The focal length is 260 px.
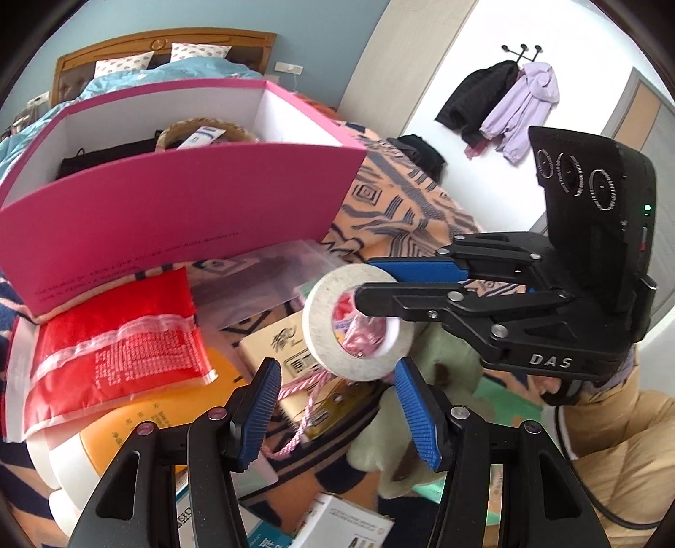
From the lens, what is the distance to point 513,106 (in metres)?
0.852

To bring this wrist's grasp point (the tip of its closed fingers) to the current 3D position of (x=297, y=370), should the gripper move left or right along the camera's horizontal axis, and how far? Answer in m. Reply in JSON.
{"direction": "left", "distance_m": 0.025}

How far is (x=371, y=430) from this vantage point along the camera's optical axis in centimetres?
13.0

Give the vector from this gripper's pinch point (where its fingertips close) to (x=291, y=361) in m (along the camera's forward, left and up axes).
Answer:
(0.021, 0.028, -0.003)

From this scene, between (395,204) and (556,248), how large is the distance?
0.272 m

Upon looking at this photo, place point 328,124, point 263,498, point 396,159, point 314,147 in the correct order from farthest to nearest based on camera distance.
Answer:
1. point 396,159
2. point 328,124
3. point 314,147
4. point 263,498

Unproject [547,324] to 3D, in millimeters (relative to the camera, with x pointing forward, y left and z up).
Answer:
(83, -87, -11)

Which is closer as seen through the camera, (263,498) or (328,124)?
(263,498)

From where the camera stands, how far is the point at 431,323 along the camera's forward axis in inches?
6.16

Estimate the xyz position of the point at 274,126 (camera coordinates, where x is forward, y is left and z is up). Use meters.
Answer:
(0.274, 0.084, 0.220)

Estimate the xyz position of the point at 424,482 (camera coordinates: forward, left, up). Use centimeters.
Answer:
(9.1, -3.8, -8.3)

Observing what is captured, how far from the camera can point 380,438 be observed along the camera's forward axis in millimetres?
118

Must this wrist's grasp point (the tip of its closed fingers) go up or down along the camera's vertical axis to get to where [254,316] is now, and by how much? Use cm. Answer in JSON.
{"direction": "up", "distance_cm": 2.3}

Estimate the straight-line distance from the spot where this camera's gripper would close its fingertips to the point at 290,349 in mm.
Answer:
40

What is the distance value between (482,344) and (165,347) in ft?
0.491

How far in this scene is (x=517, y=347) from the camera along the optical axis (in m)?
0.082

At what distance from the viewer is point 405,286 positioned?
0.393ft

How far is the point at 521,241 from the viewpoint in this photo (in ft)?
0.465

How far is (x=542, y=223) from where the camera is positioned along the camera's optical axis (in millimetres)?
1054

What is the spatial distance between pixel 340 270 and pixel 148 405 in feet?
0.387

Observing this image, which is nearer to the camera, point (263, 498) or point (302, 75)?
point (263, 498)

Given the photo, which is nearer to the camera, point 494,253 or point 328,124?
point 494,253

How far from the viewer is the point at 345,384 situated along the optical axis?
5.95 inches

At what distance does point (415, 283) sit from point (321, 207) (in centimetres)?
12.7

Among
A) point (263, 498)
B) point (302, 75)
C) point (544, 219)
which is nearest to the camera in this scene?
point (263, 498)

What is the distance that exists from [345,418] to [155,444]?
12.8 cm

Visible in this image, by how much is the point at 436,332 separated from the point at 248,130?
1.227 feet
